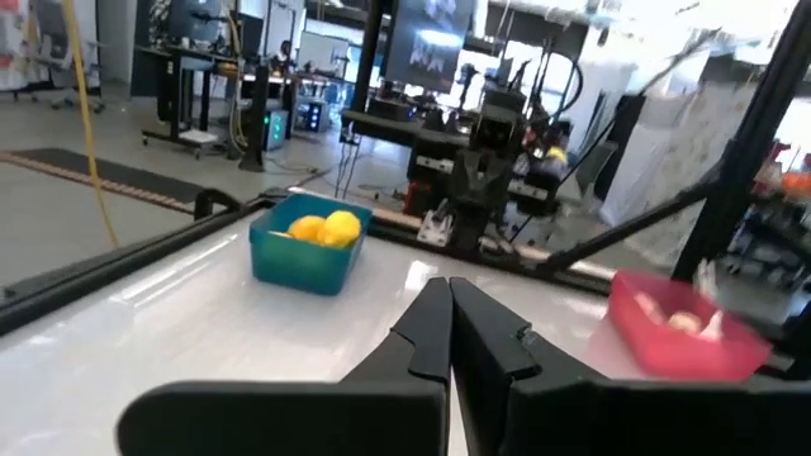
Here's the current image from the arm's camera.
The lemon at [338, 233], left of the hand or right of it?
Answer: Left
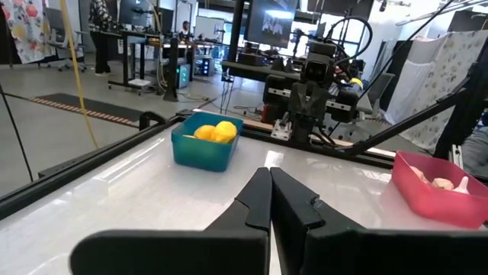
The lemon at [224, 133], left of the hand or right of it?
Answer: Left
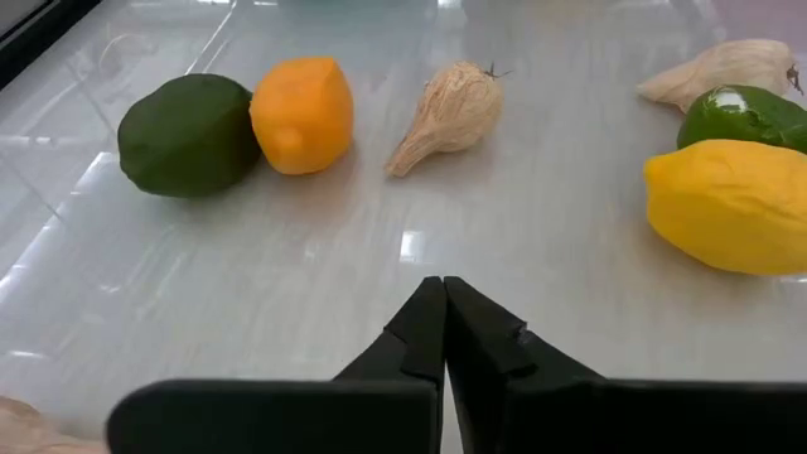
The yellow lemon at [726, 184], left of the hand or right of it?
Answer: Right
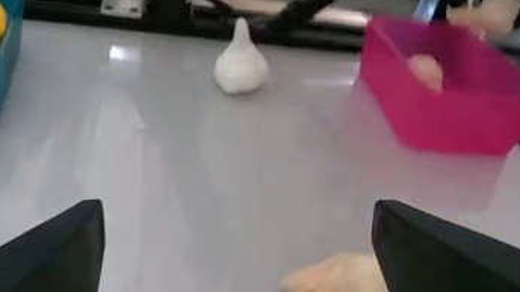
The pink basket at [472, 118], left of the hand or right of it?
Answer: Right
